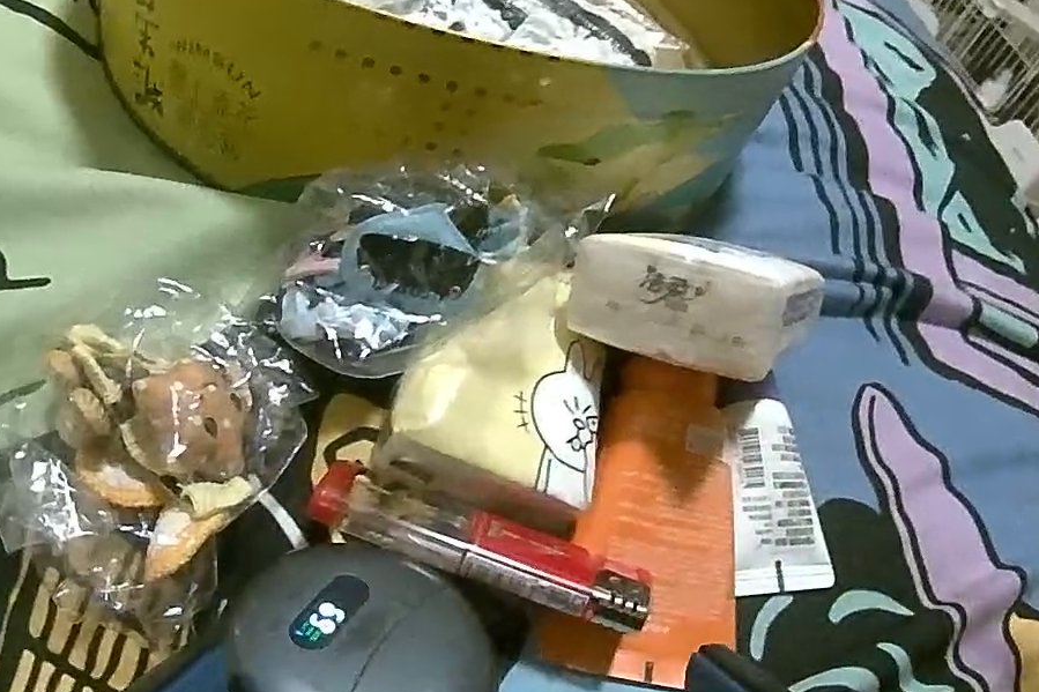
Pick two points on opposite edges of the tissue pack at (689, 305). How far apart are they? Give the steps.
Real size ≈ 3.3 cm
Endpoints: (675, 366), (706, 239)
Size in pixels = √((706 − 675)² + (366 − 239)²) = 131 px
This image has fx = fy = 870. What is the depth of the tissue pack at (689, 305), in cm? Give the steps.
Depth = focal length × real size ÷ size in pixels = 870 × 3.3 ÷ 131 = 21.9 cm
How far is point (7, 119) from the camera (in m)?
0.236
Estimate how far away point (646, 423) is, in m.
0.229
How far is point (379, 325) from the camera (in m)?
0.208
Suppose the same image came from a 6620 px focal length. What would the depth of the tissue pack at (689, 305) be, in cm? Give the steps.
Depth = focal length × real size ÷ size in pixels = 6620 × 3.3 ÷ 131 = 166.8 cm
